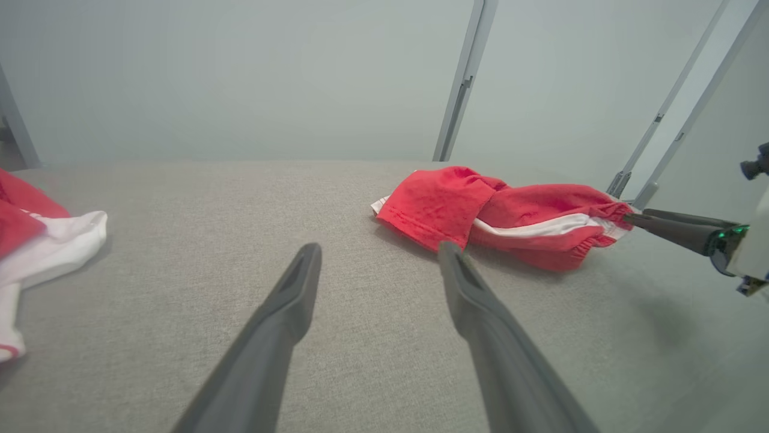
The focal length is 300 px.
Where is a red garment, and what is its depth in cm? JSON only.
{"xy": [541, 221], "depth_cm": 28.0}
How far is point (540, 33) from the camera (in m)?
0.777
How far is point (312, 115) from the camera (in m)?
0.700
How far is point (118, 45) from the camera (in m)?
0.503
